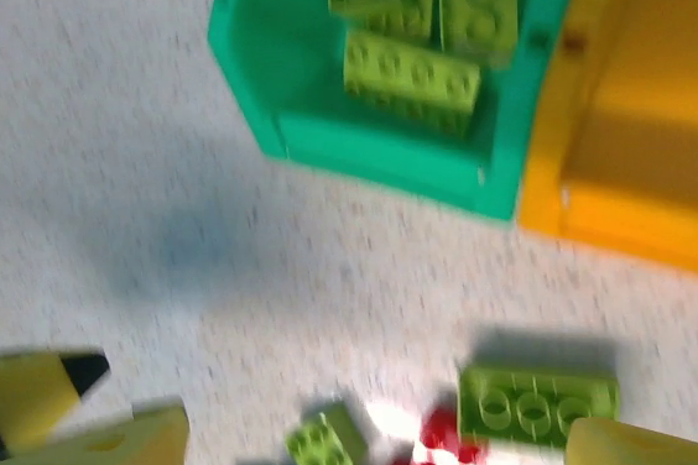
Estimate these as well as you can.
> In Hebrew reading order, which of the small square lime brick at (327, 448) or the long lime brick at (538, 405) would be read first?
the long lime brick
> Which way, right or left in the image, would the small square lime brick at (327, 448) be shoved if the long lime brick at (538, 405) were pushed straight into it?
left
